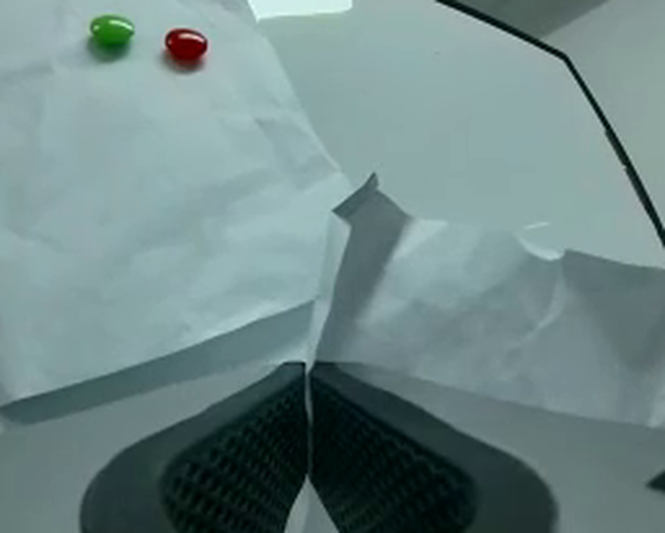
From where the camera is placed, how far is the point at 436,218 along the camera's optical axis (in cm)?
26.3

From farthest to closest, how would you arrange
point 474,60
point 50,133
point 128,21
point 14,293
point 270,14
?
point 474,60
point 270,14
point 128,21
point 50,133
point 14,293

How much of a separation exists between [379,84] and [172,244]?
21.4 centimetres

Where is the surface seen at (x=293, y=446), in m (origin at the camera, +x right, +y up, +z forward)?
(-0.010, -0.050, 0.107)

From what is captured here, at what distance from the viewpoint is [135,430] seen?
0.495 ft

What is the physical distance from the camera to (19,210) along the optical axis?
0.152m

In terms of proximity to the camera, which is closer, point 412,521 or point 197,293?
point 412,521

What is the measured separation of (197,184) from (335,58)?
0.565ft

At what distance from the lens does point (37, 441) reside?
132mm

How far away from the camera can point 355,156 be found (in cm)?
25.3

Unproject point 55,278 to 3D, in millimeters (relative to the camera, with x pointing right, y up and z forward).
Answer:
(-122, -10, 153)

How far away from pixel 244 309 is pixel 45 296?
90 millimetres

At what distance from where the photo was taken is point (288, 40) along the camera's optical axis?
0.888ft

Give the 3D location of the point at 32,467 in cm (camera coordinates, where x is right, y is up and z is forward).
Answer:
(-11.5, -8.6, 12.8)

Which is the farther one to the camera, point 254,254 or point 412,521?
point 254,254

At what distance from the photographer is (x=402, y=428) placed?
0.081 m

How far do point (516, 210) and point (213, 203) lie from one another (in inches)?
9.45

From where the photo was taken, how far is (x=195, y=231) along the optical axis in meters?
0.187

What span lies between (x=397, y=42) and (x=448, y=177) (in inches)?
6.17

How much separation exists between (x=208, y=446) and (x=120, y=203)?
0.475ft

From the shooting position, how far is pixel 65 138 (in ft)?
0.564

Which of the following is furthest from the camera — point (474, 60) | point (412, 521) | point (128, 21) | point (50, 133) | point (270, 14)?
point (474, 60)
